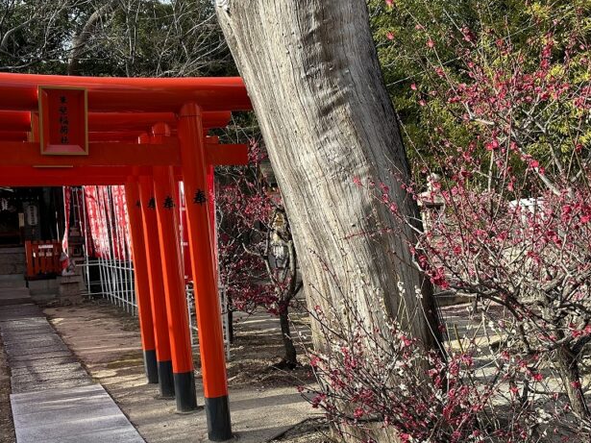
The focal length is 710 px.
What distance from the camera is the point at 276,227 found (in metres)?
9.35

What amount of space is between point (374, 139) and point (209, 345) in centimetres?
220

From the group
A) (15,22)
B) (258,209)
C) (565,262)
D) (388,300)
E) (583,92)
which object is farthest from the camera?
(15,22)

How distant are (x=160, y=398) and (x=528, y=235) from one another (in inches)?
200

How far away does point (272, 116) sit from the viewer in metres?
4.94

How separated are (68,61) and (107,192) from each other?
2.91m

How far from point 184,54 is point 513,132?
12.0 meters

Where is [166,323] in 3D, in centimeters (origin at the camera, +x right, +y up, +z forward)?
(-132, -104, 712)

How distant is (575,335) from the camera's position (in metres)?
2.73

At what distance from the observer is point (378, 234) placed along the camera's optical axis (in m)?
4.63

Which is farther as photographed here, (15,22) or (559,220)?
(15,22)

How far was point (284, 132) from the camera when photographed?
4878 mm

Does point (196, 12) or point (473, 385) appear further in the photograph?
point (196, 12)

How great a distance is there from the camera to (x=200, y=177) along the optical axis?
587 cm

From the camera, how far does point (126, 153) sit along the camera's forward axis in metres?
5.79

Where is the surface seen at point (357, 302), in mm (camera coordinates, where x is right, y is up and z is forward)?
(413, -547, 4756)

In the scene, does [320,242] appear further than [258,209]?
No

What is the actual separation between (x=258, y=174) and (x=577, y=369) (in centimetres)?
845

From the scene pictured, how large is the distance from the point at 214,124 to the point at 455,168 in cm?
402

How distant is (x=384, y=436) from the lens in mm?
4936

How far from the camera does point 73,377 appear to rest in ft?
27.4

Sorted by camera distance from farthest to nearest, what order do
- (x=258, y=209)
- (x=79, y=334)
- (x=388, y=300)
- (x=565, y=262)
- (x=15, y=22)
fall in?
(x=15, y=22) → (x=79, y=334) → (x=258, y=209) → (x=388, y=300) → (x=565, y=262)

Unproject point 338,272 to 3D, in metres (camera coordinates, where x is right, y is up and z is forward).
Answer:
(0.29, -0.35, 4.80)
